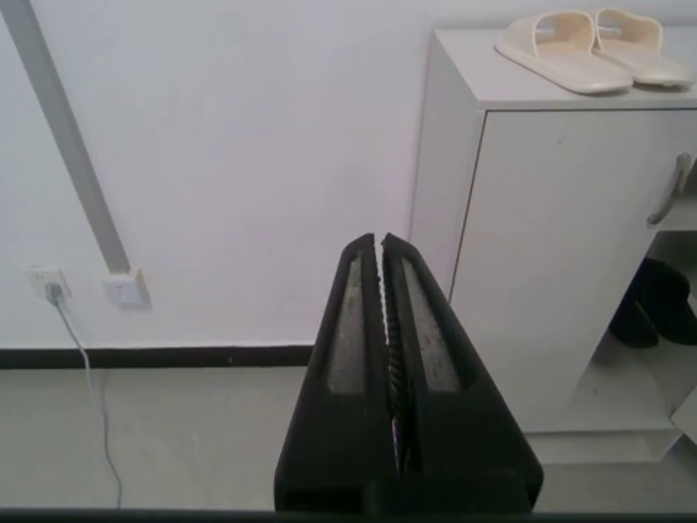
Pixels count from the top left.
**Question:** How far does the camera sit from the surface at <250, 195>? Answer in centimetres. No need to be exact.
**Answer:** 71 centimetres

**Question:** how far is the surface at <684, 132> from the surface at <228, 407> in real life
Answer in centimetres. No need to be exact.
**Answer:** 80 centimetres

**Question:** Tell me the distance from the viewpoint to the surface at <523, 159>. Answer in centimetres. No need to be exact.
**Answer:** 44 centimetres

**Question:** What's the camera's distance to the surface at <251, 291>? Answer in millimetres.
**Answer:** 827 millimetres

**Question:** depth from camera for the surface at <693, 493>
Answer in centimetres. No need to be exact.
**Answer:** 83 centimetres

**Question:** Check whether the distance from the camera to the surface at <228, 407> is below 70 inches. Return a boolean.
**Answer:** True

